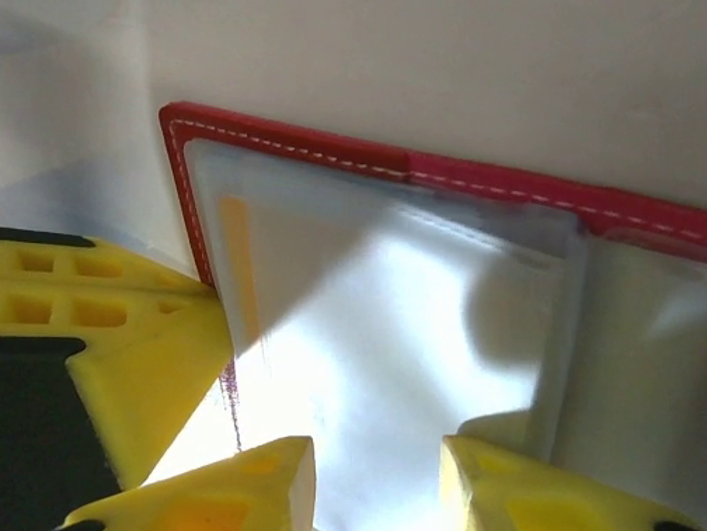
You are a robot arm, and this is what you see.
how far apart the surface at (431, 176) and the surface at (180, 309)
Measure in inches.

It comes to 2.6 in.

How much is the distance from the surface at (58, 521) to the surface at (30, 145)? Measure in inches.

Around 4.2 in.

How far do you reckon the surface at (647, 382) is from the surface at (223, 292)? Measure in inches.

I get 3.3 in.

